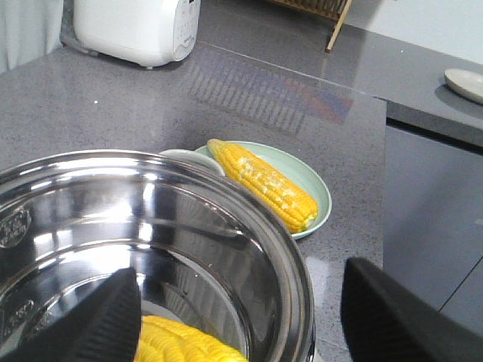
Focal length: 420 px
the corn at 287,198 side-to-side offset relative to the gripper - right 2.5 in
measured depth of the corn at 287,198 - 19.4 in
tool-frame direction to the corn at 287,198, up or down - down
